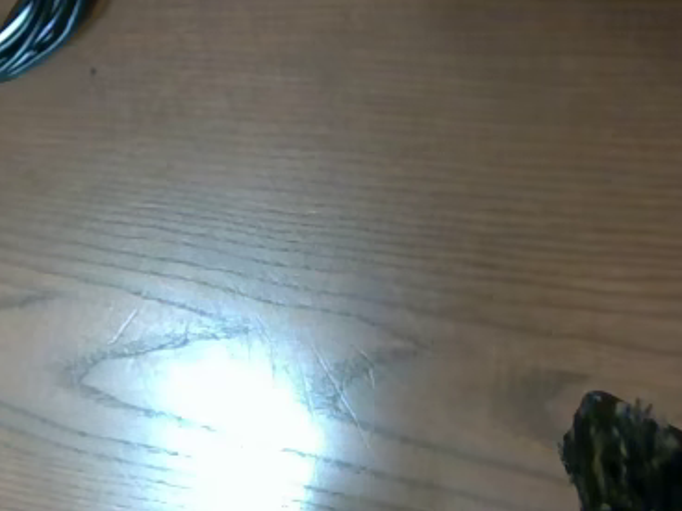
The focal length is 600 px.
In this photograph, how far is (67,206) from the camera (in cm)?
29.8

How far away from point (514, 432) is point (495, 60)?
0.18 meters

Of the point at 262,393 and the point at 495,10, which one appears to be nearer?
the point at 495,10

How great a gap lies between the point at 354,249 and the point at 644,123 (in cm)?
13.7

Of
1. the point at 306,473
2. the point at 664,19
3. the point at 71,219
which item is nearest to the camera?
the point at 664,19

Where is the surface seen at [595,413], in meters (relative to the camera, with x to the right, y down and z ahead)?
(0.037, 0.024, 0.096)

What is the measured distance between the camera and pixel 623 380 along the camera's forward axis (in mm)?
305

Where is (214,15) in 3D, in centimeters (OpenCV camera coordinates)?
(-6.0, -11.4, 27.8)

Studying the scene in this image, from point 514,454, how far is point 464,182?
0.452ft

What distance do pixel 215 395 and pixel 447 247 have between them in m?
0.14

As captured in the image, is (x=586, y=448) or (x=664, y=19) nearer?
(x=586, y=448)

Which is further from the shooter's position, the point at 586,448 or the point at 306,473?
the point at 306,473

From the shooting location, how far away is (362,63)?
0.28 m

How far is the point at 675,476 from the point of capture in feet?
0.26

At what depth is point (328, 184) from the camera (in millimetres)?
292

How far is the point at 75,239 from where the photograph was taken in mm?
302

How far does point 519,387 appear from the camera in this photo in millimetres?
308

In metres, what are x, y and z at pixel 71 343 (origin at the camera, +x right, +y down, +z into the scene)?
(-0.148, 0.049, 0.313)

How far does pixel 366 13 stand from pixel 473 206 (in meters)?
0.10

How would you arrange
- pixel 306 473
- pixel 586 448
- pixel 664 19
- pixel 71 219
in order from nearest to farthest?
pixel 586 448
pixel 664 19
pixel 71 219
pixel 306 473

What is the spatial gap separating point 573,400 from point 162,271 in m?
0.21

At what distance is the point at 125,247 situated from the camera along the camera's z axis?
30.1 centimetres

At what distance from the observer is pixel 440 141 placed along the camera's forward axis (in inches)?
11.26
